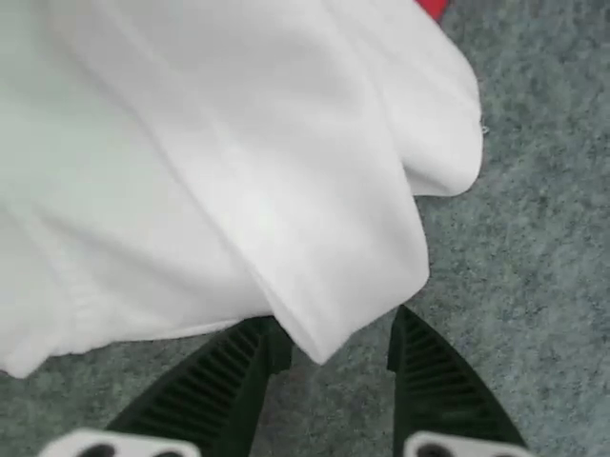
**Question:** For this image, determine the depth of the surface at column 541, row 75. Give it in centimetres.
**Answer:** 14.0 cm

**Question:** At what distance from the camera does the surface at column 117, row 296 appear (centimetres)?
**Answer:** 11.8 cm

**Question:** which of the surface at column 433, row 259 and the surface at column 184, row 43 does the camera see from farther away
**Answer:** the surface at column 433, row 259

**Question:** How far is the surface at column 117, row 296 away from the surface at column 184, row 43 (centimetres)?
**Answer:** 6.9 cm

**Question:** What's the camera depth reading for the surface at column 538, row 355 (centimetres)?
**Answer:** 17.6 cm

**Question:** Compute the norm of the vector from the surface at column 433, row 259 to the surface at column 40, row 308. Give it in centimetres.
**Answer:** 12.0 cm

